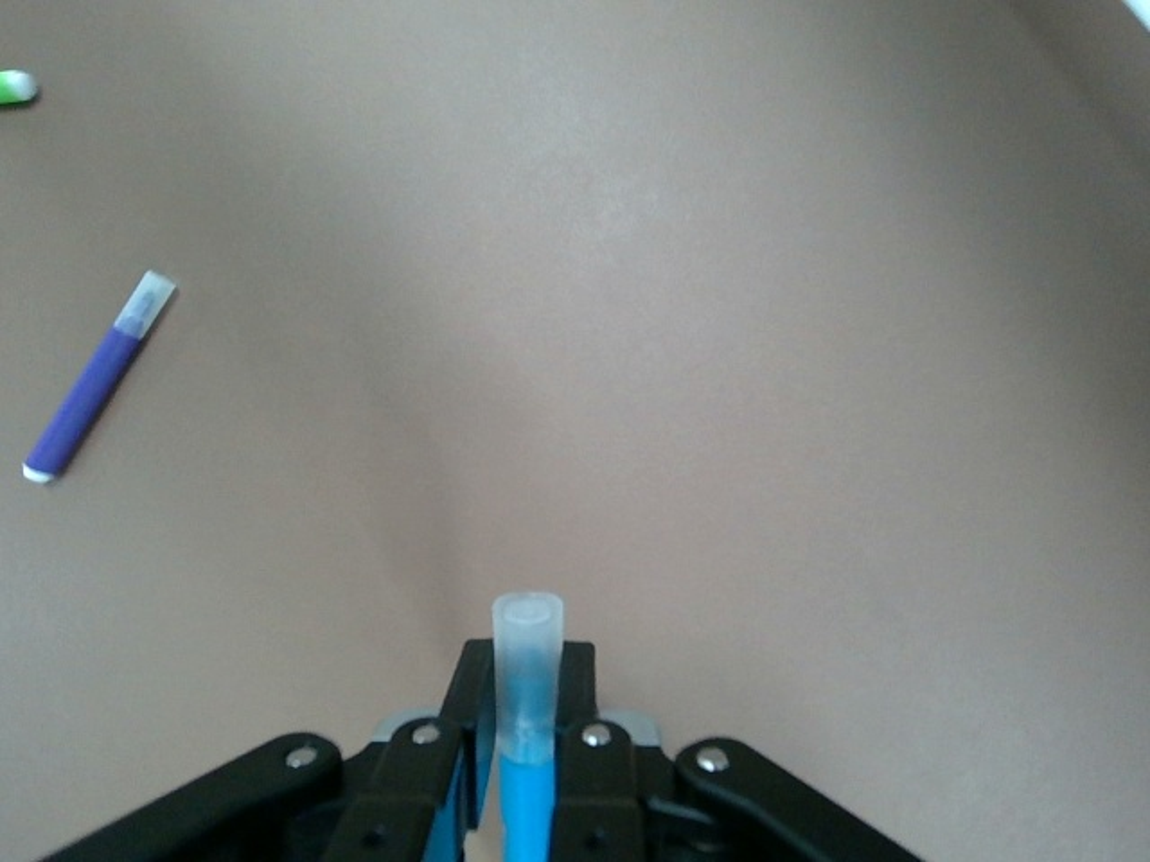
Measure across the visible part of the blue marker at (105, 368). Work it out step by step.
Actual span ~ 13.1 cm
Opposite edges: (34, 480), (164, 278)
Apparent span = sqrt((164 - 34)**2 + (480 - 278)**2) = 240 px
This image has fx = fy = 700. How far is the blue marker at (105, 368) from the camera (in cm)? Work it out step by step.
Depth = focal length * actual span / apparent span = 700 * 13.1 / 240 = 38.2 cm
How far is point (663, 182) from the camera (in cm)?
35.0
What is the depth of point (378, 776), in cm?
10.8
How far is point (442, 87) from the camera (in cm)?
36.9
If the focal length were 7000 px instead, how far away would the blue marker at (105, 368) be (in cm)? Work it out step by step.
Depth = focal length * actual span / apparent span = 7000 * 13.1 / 240 = 382.1 cm
